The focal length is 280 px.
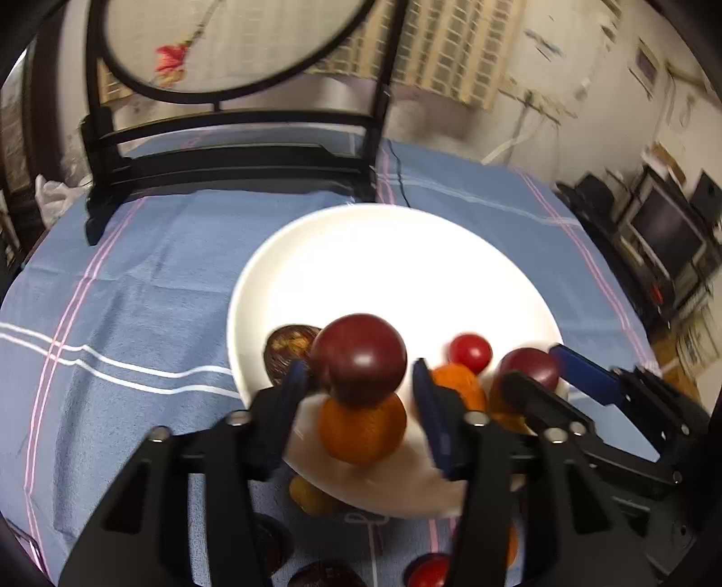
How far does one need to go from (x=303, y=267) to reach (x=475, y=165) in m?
0.462

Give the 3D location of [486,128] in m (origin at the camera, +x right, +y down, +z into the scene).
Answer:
(0.491, -0.637, 0.826)

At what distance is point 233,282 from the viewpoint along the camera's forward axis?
8.48 inches

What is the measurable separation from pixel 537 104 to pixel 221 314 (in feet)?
4.027

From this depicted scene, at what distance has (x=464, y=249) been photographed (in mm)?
255

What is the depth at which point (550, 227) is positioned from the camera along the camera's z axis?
15.01 inches

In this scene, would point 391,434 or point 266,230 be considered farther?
point 266,230

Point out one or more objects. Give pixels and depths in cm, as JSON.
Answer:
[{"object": "orange", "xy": [361, 429], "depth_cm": 11.8}]

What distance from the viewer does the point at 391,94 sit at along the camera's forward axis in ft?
0.724

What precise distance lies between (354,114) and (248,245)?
172 millimetres

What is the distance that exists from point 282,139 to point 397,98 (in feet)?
2.033

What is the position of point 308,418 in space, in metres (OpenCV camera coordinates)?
(-0.027, 0.068, 0.145)

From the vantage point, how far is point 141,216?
24.2cm

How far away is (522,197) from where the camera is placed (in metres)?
0.435

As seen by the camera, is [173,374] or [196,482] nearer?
[196,482]

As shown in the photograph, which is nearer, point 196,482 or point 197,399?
point 196,482

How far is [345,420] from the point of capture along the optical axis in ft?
0.394

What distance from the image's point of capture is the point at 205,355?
16.2cm
